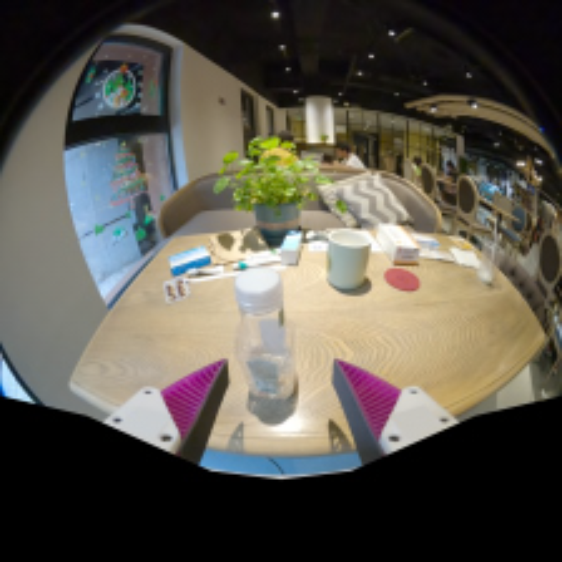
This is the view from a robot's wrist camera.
What distance separates the surface at [324, 156] from the surface at [232, 116], in centimetres? Tell me briefly. -> The estimated distance from the surface at [232, 116] to the surface at [324, 156] is 195 centimeters.
What distance separates the surface at [164, 209] from the surface at [229, 312], in centimetres? Tell me briefly. -> The estimated distance from the surface at [229, 312] to the surface at [164, 209] is 114 centimeters.
What distance separates the surface at [440, 156] from the surface at [134, 257], in centimetres? Tell me briefly. -> The estimated distance from the surface at [134, 257] to the surface at [440, 156] is 779 centimeters.
how far away is the surface at [164, 209] from the camera in this shot
Measure in centimetres. Tell me briefly. -> Along the camera's viewing axis, the surface at [164, 209] is 118 centimeters out.
